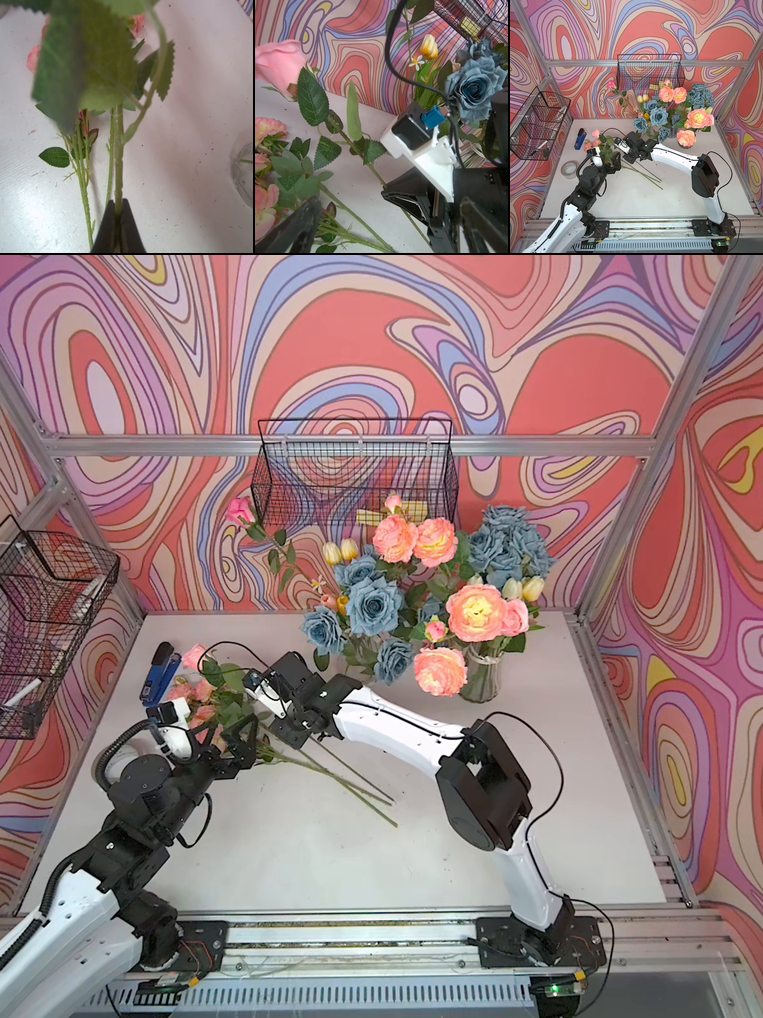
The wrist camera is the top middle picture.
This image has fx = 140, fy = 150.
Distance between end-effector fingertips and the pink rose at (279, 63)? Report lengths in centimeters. About 15.9 centimeters
